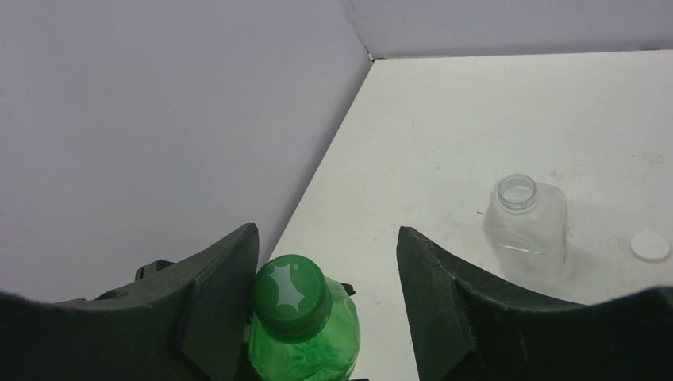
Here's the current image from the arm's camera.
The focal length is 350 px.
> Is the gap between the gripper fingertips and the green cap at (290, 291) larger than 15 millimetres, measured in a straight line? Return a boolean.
true
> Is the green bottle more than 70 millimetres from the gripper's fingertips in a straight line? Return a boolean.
false
